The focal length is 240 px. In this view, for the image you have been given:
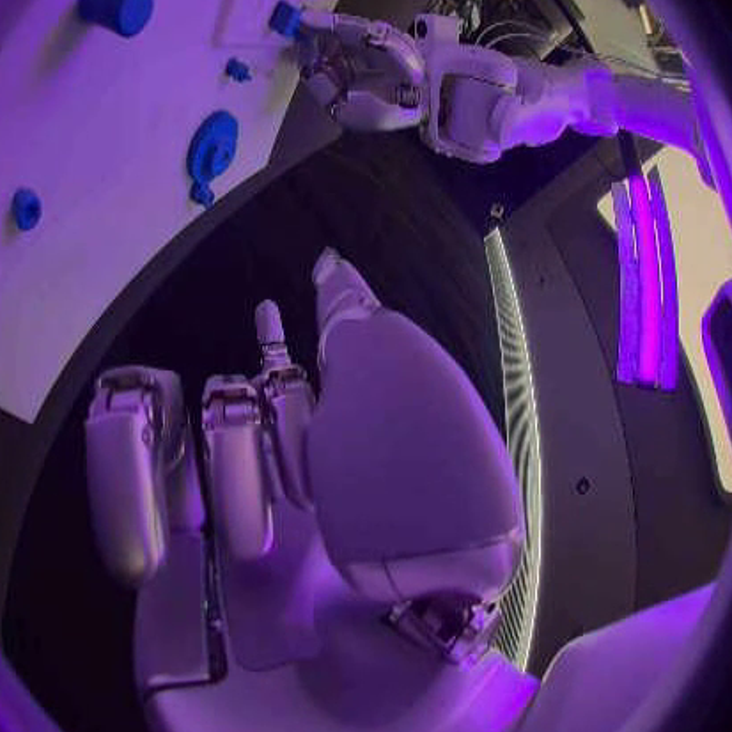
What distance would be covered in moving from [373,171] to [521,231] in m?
1.697

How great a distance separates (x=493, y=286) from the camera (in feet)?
6.774

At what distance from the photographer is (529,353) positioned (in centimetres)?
154.2

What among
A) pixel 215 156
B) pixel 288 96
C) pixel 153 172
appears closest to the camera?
pixel 153 172

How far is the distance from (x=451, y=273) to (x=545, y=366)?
0.842m

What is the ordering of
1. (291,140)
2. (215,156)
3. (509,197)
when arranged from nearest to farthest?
(215,156)
(291,140)
(509,197)

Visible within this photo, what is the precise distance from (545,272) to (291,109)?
2.179 meters

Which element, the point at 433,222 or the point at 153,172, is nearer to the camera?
the point at 153,172

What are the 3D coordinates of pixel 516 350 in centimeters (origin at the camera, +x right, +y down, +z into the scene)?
(115.4, -8.5, 163.1)

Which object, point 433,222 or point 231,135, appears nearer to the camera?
point 231,135

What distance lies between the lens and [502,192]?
215.1 centimetres

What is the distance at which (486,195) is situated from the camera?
222.6 centimetres

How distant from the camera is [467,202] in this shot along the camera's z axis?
2.322 meters

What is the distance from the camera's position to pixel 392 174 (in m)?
1.521

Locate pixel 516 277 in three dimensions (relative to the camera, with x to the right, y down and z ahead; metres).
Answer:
(1.388, -0.621, 1.888)

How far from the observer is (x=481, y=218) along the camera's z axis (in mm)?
2376

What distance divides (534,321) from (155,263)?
2.104m

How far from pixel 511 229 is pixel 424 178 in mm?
1079

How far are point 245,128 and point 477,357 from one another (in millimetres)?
1554

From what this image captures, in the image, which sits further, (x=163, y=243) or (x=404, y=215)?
(x=404, y=215)

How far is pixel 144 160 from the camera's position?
3.73 inches

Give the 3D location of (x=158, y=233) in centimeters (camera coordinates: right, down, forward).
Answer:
(-20.0, -10.4, 16.0)

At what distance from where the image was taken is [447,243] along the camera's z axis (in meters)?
1.701
